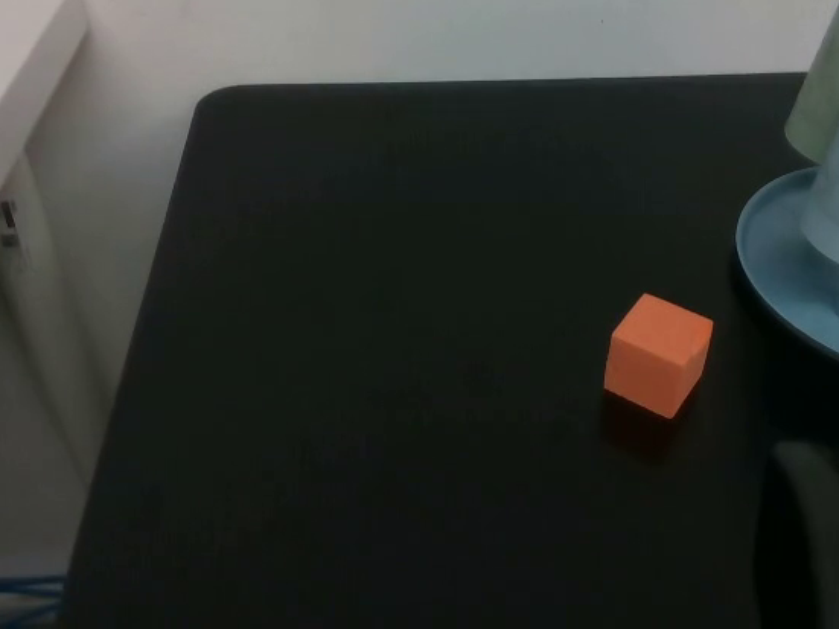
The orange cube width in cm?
4.8 cm
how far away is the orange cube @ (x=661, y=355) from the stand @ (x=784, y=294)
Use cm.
11.7 cm
